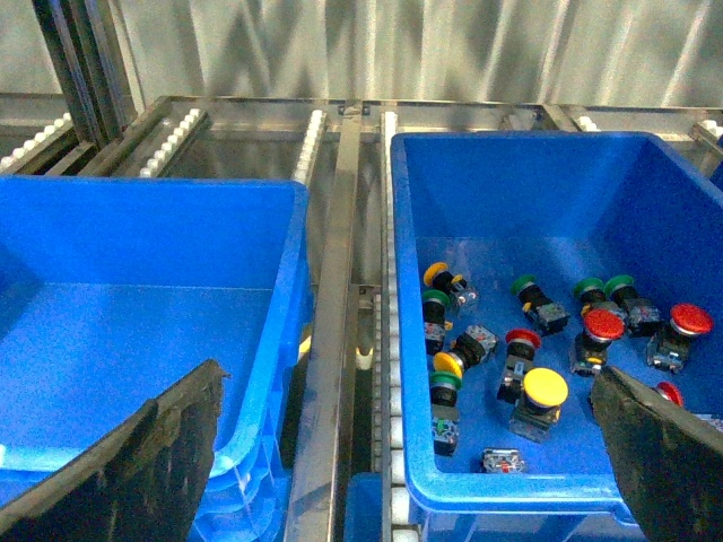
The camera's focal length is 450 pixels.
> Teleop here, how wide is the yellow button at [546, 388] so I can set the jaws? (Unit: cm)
4.1cm
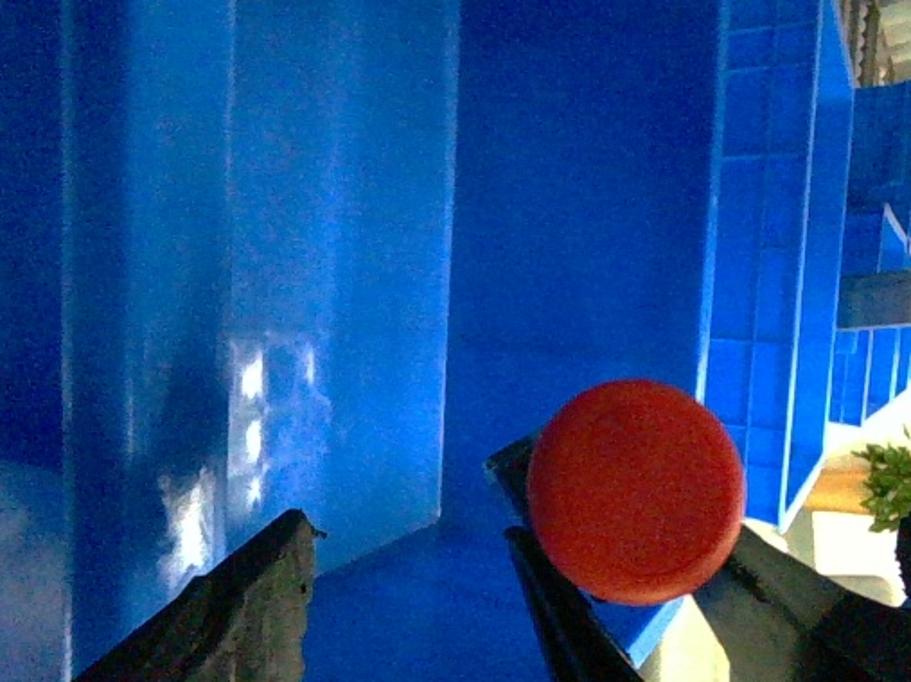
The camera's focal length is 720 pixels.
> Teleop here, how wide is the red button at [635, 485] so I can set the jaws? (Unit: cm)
3.4cm
